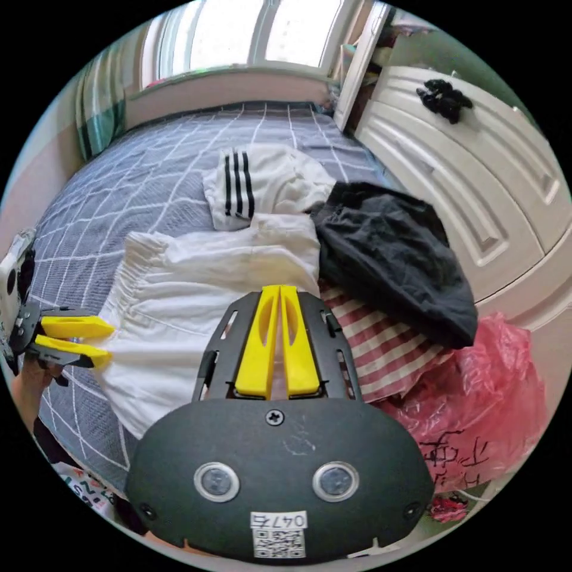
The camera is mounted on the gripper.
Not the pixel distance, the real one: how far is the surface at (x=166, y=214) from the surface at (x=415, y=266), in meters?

Around 0.512 m

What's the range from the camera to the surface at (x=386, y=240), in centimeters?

Around 17.8 cm

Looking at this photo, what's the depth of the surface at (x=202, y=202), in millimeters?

Around 353 mm

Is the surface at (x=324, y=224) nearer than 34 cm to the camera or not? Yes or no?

Yes

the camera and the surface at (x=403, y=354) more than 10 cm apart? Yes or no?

Yes

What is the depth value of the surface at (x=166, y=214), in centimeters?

Around 33.0 cm

